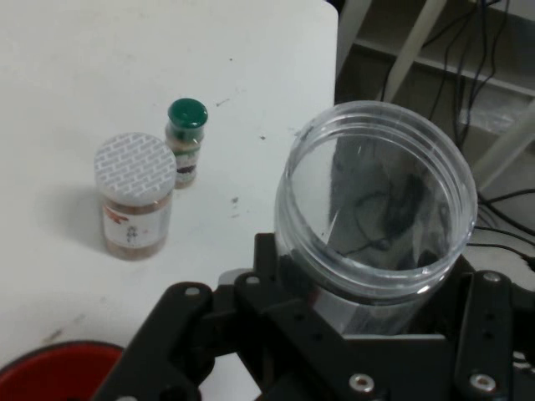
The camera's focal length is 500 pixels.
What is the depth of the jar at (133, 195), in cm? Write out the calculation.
Real size ≈ 5.4 cm
Edge pixels: (102, 199), (171, 192)
Size in the image = √((171 - 102)² + (199 - 192)²) = 69 px
Distance from the camera = focal length · real size / size in the image = 500 · 5.4 / 69 = 39.1 cm
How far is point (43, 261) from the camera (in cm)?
46.8
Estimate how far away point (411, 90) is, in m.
1.502
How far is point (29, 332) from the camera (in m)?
0.433
